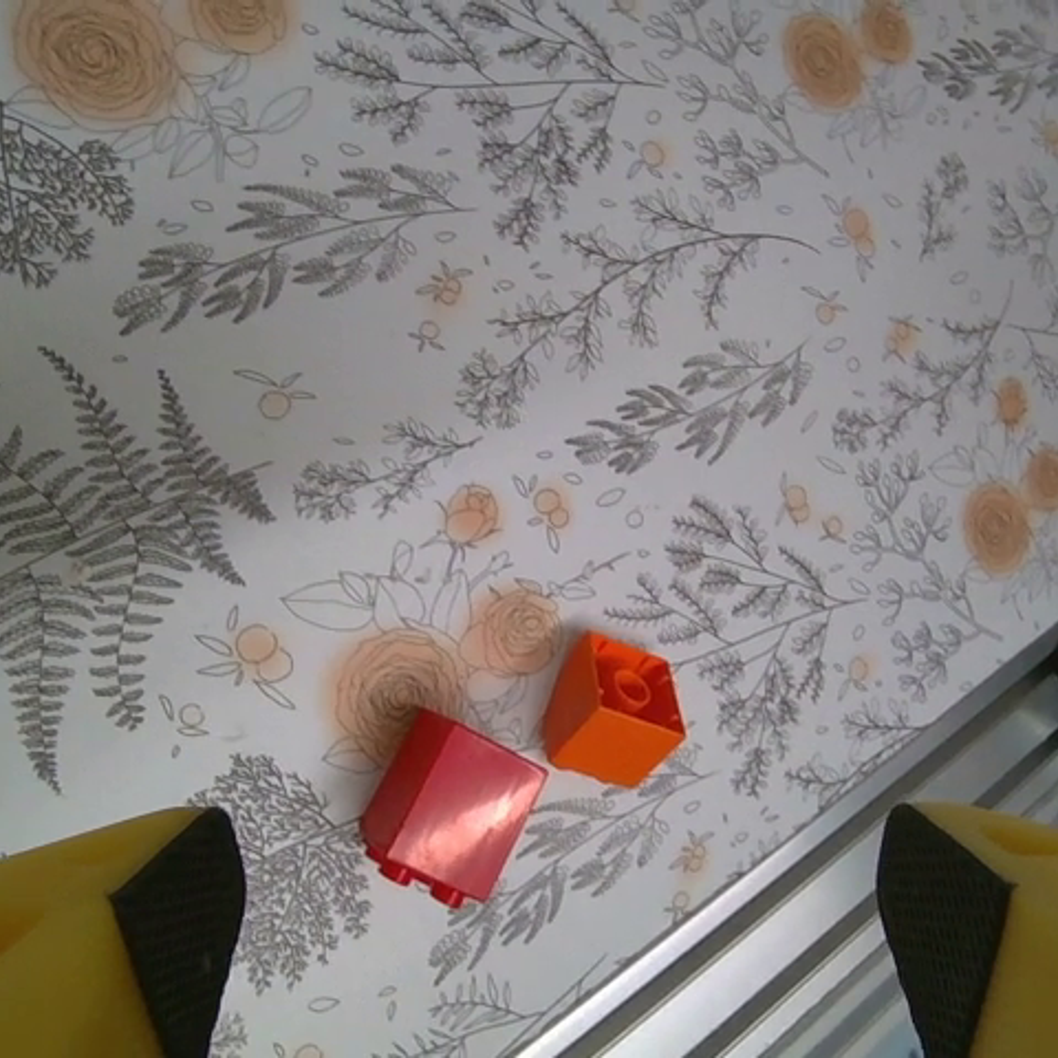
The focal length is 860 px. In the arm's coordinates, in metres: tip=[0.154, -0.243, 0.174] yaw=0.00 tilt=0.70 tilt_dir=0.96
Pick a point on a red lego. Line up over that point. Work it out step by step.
Red lego: pixel (441, 821)
Spot straight below the gripper: (306, 712)
Error right in the image ≈ 0.029 m
Error up in the image ≈ -0.026 m
Image right, in the arm's axes = (cos(yaw), sin(yaw)) = (cos(0.00), sin(0.00)) = (1.000, 0.000)
Image up, in the arm's axes = (-sin(yaw), cos(yaw)) = (0.000, 1.000)
Move = error right * image right + error up * image up = 0.029 * (1.000, 0.000) + (-0.026) * (0.000, 1.000) = (0.029, -0.026) m
Goal = tip + move = (0.154, -0.243) + (0.029, -0.026) = (0.183, -0.269) m
Length of the move = sqrt(0.029^2 + (-0.026)^2) = 0.039 m
Already lined up (within 0.02 m)? 0.039 >= 0.02, so no
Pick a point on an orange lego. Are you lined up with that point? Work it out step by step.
Orange lego: pixel (613, 721)
Spot straight below the gripper: (306, 712)
Error right in the image ≈ 0.081 m
Error up in the image ≈ -0.004 m
Image right, in the arm's axes = (cos(yaw), sin(yaw)) = (cos(0.00), sin(0.00)) = (1.000, 0.000)
Image up, in the arm's axes = (-sin(yaw), cos(yaw)) = (0.000, 1.000)
Move = error right * image right + error up * image up = 0.081 * (1.000, 0.000) + (-0.004) * (0.000, 1.000) = (0.081, -0.004) m
Goal = tip + move = (0.154, -0.243) + (0.081, -0.004) = (0.235, -0.247) m
Length of the move = sqrt(0.081^2 + (-0.004)^2) = 0.081 m
Lined up (within 0.02 m)? 0.081 >= 0.02, so no
